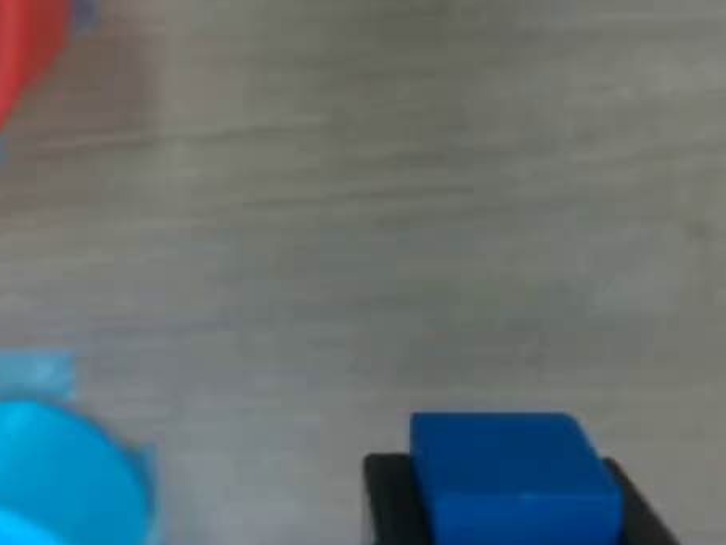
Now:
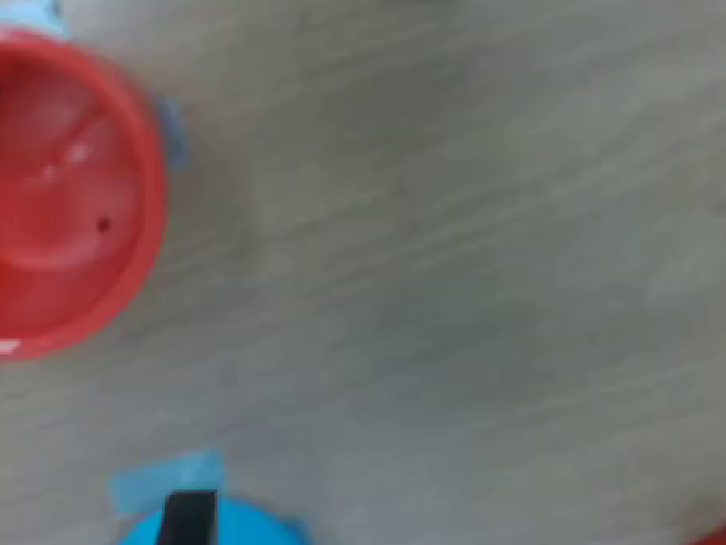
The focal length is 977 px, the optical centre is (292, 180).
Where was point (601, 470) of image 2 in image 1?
hidden
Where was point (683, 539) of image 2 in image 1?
out of view
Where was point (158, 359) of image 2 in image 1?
[15, 241]
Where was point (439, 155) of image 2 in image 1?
[384, 96]
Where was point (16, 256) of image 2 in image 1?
out of view
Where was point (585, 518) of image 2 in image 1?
hidden
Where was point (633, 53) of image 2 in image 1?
[635, 36]
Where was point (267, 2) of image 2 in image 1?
out of view
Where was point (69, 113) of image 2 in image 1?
out of view
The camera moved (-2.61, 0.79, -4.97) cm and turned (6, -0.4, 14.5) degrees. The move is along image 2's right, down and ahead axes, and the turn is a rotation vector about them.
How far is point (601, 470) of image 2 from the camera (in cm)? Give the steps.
Same point in image 1: hidden, so can't triangulate
Estimated depth ≈ 37.8 cm
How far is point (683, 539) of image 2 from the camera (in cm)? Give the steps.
Same point in image 1: out of view, so can't triangulate
Estimated depth ≈ 38.4 cm
